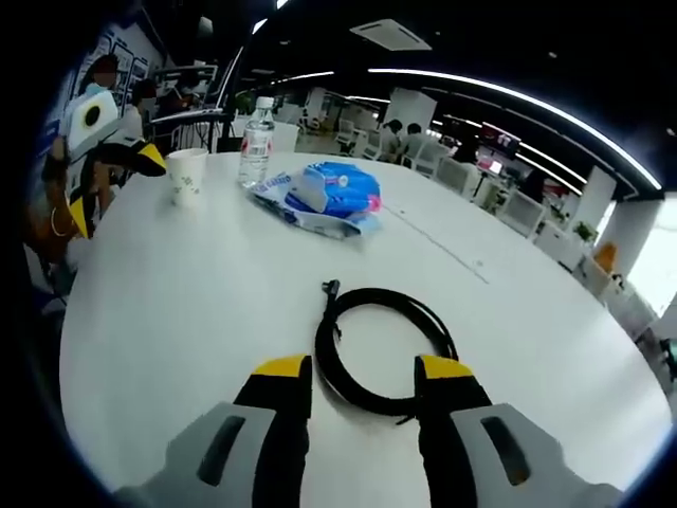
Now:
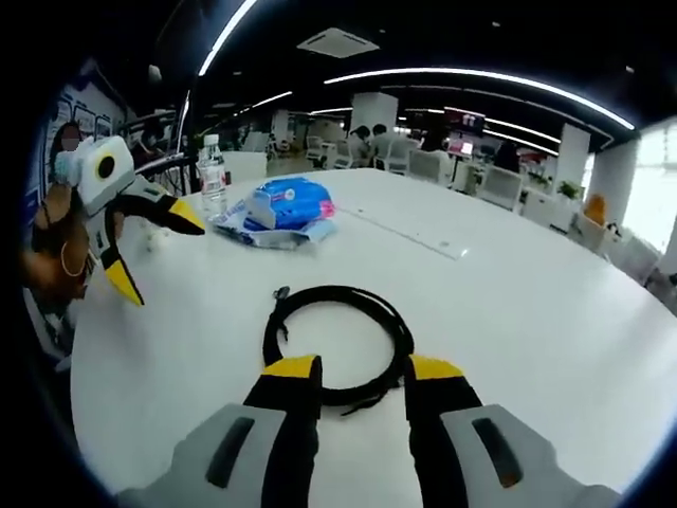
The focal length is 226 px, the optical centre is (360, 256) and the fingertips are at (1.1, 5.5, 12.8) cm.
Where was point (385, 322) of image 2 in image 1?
[434, 338]
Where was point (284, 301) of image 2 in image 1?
[336, 297]
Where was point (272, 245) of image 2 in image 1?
[317, 229]
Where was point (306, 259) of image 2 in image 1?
[352, 253]
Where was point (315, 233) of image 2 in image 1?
[365, 227]
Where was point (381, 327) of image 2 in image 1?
[429, 342]
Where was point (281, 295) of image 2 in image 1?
[332, 290]
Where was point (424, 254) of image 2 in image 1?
[458, 269]
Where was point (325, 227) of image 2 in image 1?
[372, 222]
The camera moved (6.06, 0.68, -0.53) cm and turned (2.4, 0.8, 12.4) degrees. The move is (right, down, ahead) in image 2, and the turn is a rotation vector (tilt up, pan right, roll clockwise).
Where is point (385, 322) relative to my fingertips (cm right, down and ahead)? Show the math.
Match in image 1: (434, 338)
Lens distortion: too large to triangulate
Depth by eye ≈ 21.3 cm
Right of the camera ≈ 2.4 cm
Down from the camera ≈ 6.4 cm
Offset = (right, down, depth) − fingertips = (2.4, 6.4, 21.3) − (1.1, 5.5, 12.8) = (1.3, 0.9, 8.5) cm
Would the fingertips close on that exact spot? no
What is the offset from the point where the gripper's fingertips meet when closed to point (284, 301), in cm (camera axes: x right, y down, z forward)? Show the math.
Match in image 1: (336, 297)
Lens distortion: too large to triangulate
Depth by eye ≈ 20.9 cm
Right of the camera ≈ -7.5 cm
Down from the camera ≈ 4.4 cm
Offset = (right, down, depth) − fingertips = (-7.5, 4.4, 20.9) − (1.1, 5.5, 12.8) = (-8.6, -1.1, 8.1) cm
Would the fingertips close on that exact spot? no
